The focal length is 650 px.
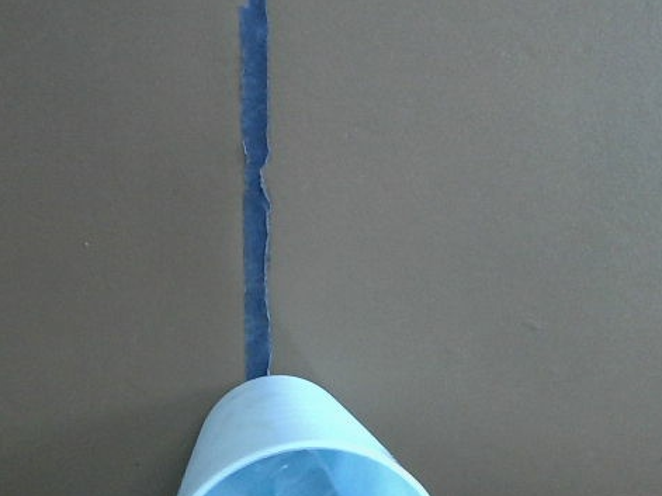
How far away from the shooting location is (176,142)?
22.2cm

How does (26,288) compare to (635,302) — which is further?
(635,302)

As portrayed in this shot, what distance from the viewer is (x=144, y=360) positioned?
0.754ft

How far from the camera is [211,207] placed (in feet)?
0.744

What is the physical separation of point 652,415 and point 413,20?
0.183 meters

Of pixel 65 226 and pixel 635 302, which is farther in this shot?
pixel 635 302

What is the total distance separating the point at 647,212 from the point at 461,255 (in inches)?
2.94

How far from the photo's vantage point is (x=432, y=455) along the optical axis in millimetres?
255

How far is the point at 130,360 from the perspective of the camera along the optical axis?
0.229m

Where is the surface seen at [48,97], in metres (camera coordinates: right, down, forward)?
(-0.094, -0.050, 0.212)

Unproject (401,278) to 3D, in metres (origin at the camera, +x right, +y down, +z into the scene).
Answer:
(0.026, 0.012, 0.243)

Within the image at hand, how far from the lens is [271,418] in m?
0.184

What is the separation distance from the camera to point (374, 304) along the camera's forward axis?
24.2cm

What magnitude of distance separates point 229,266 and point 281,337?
3.3 centimetres

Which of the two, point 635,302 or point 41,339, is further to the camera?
point 635,302

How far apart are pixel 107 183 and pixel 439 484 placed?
0.170 m

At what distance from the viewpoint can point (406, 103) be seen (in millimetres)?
234

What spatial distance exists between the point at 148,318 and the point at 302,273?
5.8cm

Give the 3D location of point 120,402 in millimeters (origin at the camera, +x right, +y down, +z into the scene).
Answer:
(-76, 56, 230)

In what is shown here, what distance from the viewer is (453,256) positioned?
0.804ft

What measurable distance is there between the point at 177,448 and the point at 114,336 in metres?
0.049
